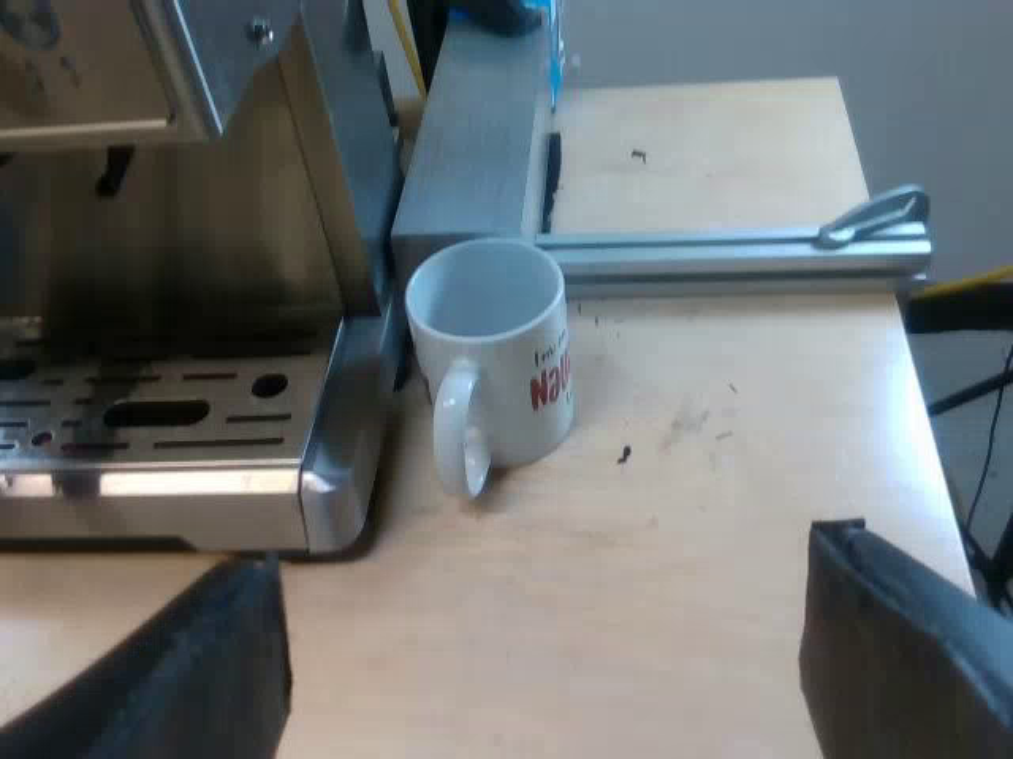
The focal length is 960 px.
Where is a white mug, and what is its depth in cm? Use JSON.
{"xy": [486, 301], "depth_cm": 52.3}
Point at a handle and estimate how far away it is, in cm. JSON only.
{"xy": [459, 438], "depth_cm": 45.0}
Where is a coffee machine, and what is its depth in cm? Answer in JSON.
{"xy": [201, 323], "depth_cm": 54.6}
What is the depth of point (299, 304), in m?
0.543
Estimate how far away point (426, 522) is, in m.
0.502
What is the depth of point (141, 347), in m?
0.538
